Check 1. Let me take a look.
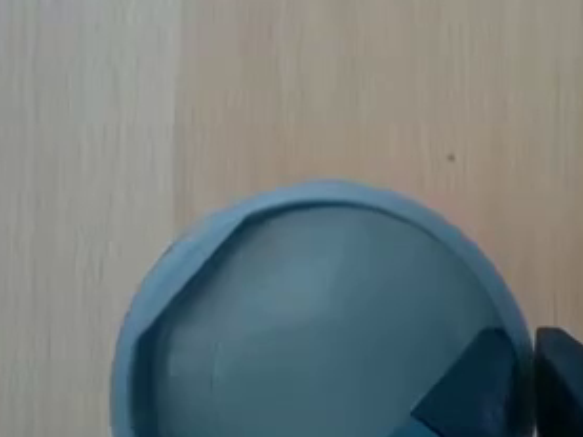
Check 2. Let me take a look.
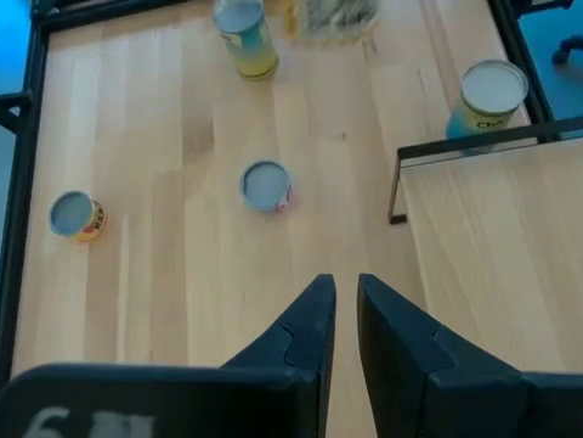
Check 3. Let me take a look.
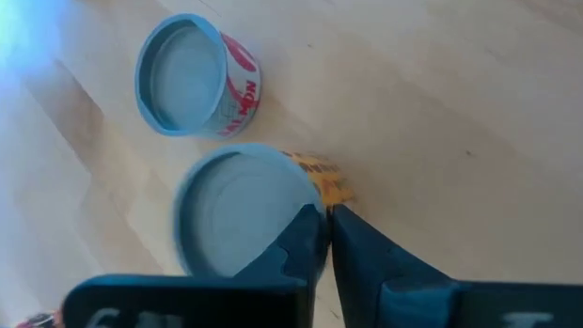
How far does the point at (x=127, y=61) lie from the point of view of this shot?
20.0 centimetres
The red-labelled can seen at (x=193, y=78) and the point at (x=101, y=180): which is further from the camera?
the point at (x=101, y=180)
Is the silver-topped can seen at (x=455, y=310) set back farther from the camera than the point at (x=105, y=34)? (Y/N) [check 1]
N
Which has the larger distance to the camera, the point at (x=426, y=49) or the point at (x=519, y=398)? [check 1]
the point at (x=426, y=49)
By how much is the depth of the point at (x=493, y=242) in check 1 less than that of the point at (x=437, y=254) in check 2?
16.6 centimetres
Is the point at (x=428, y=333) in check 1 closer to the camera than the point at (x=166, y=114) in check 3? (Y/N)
Y
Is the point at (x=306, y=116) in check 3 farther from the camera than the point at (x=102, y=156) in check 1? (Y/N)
N
